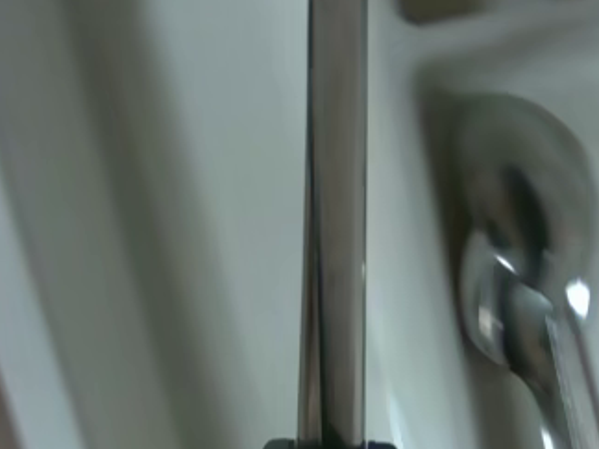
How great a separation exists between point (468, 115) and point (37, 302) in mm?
151

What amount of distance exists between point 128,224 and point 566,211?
14.4 cm

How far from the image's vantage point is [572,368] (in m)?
0.201

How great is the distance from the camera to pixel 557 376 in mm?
201

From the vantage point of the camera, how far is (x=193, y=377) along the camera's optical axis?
8.01 inches

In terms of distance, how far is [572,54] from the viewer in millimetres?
190

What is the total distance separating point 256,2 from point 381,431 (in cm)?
14.8

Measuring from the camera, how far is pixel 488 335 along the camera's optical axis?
0.197 metres

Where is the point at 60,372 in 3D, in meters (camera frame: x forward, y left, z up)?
(0.197, 0.078, -0.048)

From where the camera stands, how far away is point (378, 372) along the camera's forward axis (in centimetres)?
20.1

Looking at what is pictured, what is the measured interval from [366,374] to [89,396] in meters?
0.092

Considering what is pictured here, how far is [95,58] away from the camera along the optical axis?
7.61 inches

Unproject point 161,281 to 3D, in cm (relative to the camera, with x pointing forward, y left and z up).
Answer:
(20.0, 4.5, -1.9)

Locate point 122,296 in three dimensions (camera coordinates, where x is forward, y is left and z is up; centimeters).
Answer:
(20.0, 5.8, -2.4)

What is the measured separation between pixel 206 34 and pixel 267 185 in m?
0.051

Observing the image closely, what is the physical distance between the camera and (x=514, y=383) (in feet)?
0.661

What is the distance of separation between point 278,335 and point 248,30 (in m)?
0.099

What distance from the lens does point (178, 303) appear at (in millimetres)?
201
